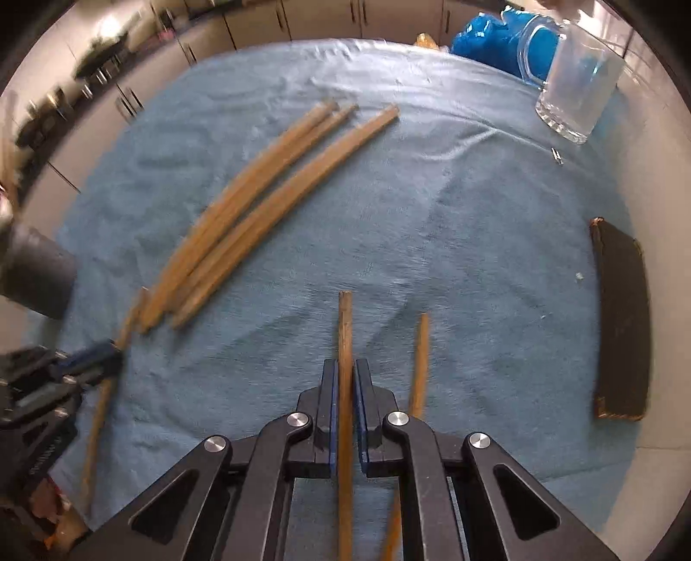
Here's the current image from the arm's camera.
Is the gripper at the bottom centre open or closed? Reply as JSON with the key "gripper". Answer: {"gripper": "open"}
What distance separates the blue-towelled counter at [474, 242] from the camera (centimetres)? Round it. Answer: 15 cm
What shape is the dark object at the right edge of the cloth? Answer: A rounded rectangle
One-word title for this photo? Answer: Sticks
